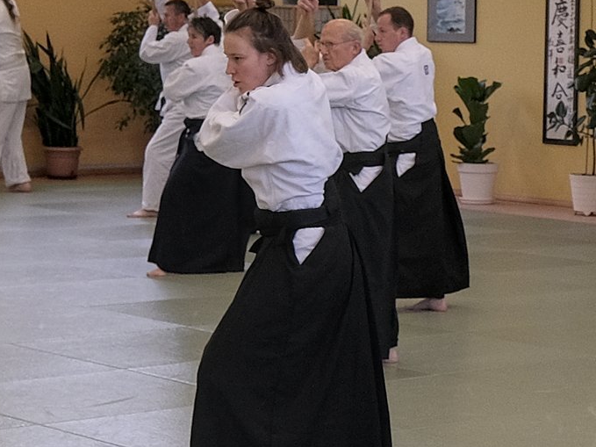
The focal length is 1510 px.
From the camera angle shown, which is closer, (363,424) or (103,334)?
(363,424)

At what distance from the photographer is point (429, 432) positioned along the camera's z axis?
5.02 m

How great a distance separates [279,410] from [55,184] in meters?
9.81

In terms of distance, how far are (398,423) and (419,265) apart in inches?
85.7

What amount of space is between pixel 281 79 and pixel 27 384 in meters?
2.06

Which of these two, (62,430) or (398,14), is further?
(398,14)

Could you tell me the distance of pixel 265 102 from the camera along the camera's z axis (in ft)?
13.0

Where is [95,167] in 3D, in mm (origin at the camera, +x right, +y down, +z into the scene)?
(-1995, -553, 14762)

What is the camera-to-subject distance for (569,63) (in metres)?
12.6

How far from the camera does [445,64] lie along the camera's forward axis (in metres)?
13.6

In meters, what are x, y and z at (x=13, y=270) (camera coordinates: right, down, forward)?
(-1.60, 0.26, 8.42)

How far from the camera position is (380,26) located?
6907mm

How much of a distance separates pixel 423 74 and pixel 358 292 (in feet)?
9.66

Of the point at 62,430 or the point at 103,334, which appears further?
the point at 103,334

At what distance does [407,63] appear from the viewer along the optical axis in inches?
267

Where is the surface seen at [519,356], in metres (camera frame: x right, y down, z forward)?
(0.93, 0.56, 6.39)

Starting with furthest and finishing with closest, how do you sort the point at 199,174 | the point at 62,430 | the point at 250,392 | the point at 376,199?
the point at 199,174 > the point at 376,199 > the point at 62,430 > the point at 250,392

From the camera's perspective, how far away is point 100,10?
1470 centimetres

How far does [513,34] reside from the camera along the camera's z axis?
13.0 metres

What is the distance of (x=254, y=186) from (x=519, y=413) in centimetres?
168

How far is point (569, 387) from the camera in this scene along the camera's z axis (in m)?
5.77

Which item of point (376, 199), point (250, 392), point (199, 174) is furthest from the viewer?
point (199, 174)

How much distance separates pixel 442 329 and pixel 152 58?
4.64 m
